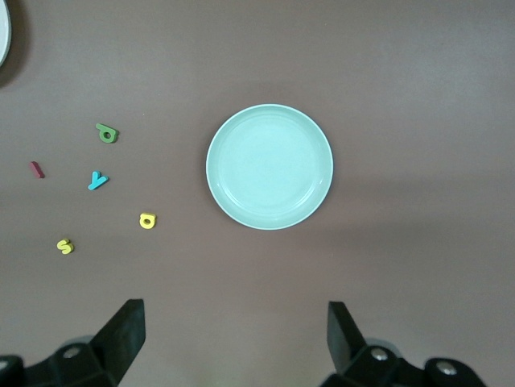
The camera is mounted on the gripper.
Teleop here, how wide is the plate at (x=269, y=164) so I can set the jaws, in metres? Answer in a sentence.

The estimated width of the plate at (x=269, y=164) is 0.198 metres.

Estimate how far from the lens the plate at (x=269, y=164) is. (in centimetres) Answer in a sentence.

Looking through the camera, the plate at (x=269, y=164) is about 50.6 centimetres away.

